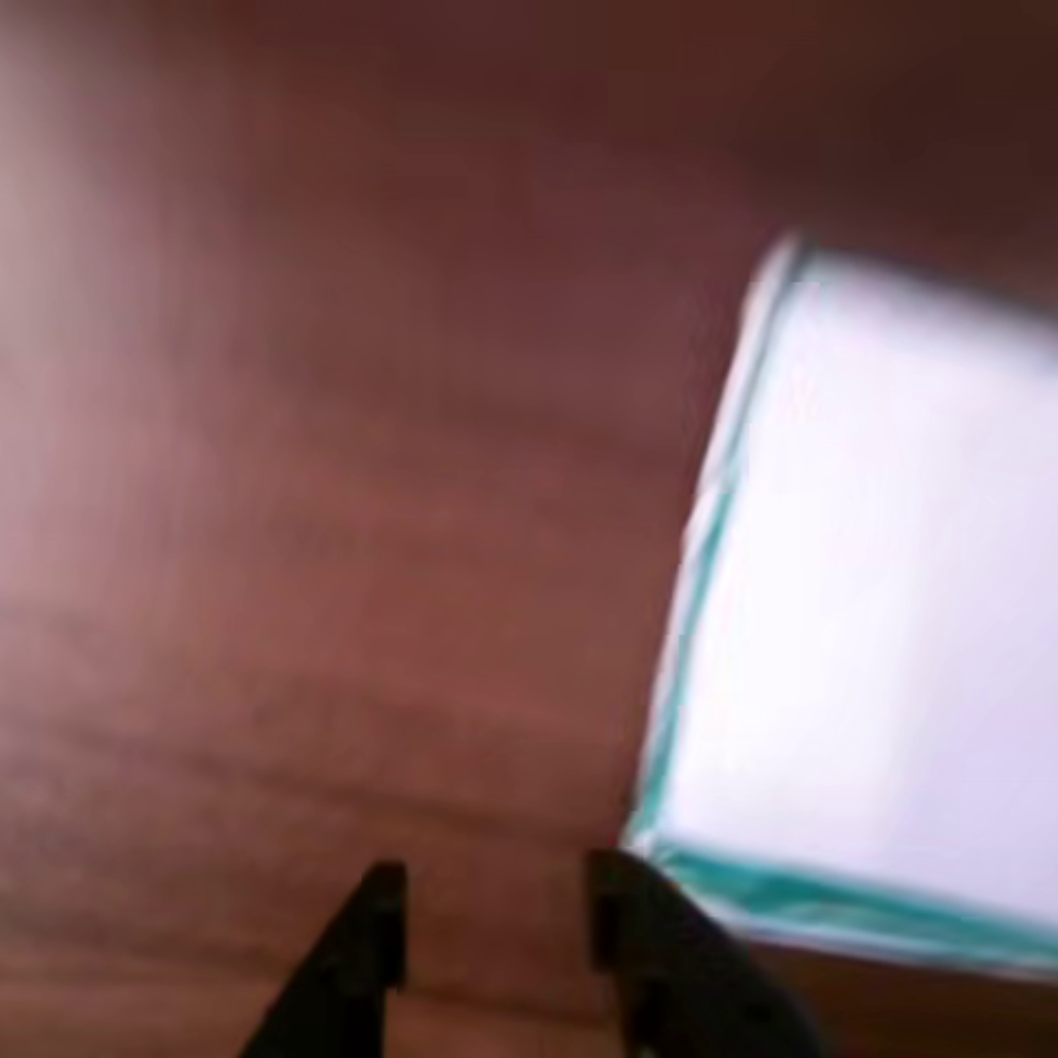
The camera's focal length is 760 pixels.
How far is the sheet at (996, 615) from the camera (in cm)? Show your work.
True span ≈ 17.8 cm
Endpoints: (924, 963), (1057, 326)
Apparent span = √((1057 − 924)² + (963 − 326)²) = 651 px
Distance from the camera = focal length × true span ÷ apparent span = 760 × 17.8 ÷ 651 = 20.8 cm
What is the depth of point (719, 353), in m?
0.206
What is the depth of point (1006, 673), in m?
0.208
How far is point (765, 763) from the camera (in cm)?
19.9
